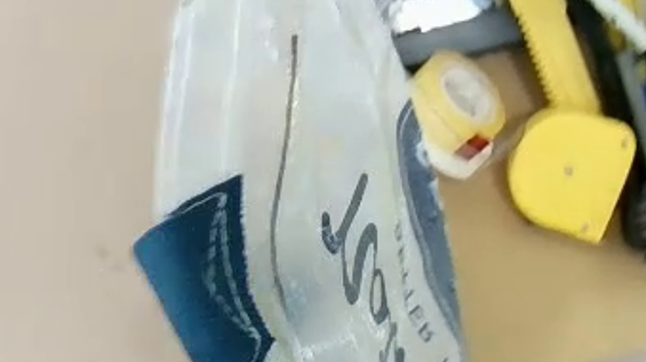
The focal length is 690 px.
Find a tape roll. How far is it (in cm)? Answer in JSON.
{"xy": [454, 113], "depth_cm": 30.7}
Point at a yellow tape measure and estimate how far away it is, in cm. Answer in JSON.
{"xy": [570, 162], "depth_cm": 30.5}
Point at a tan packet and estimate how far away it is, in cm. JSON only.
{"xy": [566, 298], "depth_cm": 32.2}
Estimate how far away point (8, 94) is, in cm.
38.5
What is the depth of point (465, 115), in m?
0.308
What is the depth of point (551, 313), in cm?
32.1
